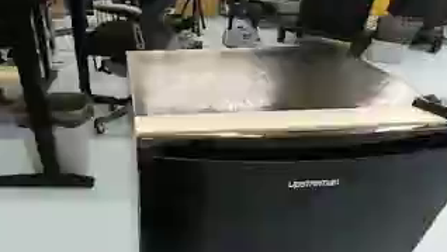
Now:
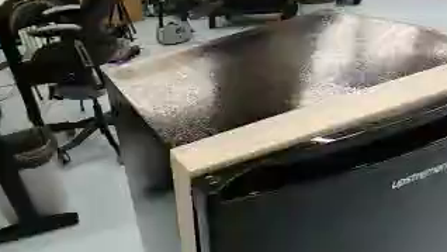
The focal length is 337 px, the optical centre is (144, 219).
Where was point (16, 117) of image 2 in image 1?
[68, 81]
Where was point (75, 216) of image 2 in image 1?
[92, 180]
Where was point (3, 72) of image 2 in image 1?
[67, 37]
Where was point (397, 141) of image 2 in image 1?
[301, 152]
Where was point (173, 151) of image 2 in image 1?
[136, 118]
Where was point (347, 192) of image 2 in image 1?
[253, 180]
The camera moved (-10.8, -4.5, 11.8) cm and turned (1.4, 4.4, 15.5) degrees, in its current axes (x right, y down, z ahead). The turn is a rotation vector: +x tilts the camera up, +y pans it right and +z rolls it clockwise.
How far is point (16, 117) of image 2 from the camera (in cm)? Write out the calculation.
Match in image 1: (68, 81)
Lens distortion: small
Without the rotation = (68, 81) rotated by (-1.4, -4.4, -15.5) degrees = (7, 116)
Shift in x = 7 - 16 = -9 px, too small to triangulate
Depth by eye ≈ 262.1 cm
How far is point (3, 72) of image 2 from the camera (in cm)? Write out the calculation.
Match in image 1: (67, 37)
Lens distortion: small
Without the rotation = (67, 37) rotated by (-1.4, -4.4, -15.5) degrees = (-5, 74)
Shift in x = -5 - 3 = -8 px, too small to triangulate
Depth by eye ≈ 368.4 cm
